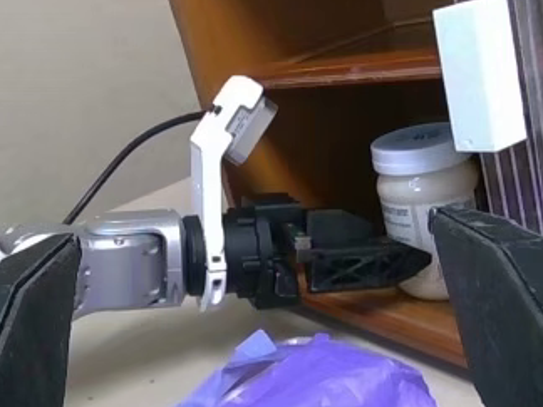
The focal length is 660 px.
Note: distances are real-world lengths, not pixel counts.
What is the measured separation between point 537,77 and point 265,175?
0.231 meters

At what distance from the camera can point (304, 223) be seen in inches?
15.35

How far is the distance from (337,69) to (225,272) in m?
0.129

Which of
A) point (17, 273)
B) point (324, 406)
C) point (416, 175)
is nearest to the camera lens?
point (17, 273)

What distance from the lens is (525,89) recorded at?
0.932 ft

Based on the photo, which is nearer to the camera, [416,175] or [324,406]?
[324,406]

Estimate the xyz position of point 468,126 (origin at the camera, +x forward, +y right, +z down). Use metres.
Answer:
(0.286, 0.081, -0.032)

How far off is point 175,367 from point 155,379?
0.053 ft

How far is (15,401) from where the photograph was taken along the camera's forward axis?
74 millimetres

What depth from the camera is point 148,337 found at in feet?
1.544

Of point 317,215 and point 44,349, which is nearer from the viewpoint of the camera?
point 44,349

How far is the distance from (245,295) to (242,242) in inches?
1.32

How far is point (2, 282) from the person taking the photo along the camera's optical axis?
0.276ft

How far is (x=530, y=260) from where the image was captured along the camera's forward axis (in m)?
0.088

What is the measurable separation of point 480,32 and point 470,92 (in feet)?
0.080

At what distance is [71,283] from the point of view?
0.334ft

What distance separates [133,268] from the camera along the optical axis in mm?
354

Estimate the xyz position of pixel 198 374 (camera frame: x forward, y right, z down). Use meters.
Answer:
(0.412, -0.045, 0.107)

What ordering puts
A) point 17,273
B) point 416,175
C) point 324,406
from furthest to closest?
point 416,175 → point 324,406 → point 17,273

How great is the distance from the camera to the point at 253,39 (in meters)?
0.469

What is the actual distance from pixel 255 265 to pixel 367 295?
9.5cm

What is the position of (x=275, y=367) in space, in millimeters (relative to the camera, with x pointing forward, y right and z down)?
(295, 2, 72)

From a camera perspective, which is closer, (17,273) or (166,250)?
(17,273)
